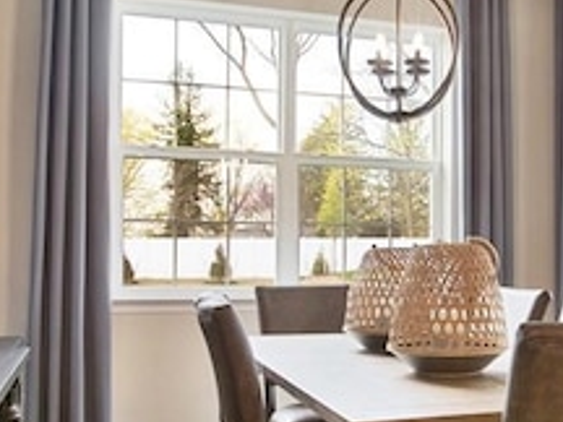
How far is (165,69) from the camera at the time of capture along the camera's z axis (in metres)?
4.34

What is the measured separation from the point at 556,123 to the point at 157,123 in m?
2.16

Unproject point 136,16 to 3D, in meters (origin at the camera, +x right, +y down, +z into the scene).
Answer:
(-0.70, -0.95, 4.33)

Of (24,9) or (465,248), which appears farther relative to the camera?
(24,9)

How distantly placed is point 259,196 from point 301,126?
1.43ft

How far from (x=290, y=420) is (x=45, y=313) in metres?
1.35

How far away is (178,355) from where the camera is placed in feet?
13.6

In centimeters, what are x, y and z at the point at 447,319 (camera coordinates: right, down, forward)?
(42, 27, 203)

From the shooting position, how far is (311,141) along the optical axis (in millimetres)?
4429

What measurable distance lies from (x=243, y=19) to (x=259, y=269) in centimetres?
129

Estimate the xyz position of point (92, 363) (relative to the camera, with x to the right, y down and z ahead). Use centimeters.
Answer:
(-85, 71, 389)

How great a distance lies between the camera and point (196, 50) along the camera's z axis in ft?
14.4

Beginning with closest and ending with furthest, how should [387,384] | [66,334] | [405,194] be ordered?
[387,384] → [66,334] → [405,194]

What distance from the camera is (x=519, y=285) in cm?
446

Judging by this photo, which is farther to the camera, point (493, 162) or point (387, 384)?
point (493, 162)

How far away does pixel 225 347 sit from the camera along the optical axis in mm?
2038

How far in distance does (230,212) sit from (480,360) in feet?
7.98

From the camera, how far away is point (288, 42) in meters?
4.42

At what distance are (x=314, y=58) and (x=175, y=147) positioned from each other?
87 cm

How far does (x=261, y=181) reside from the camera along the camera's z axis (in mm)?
4363

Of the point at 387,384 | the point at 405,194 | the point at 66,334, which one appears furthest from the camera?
the point at 405,194

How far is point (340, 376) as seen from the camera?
7.03 feet

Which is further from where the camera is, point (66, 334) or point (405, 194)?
point (405, 194)
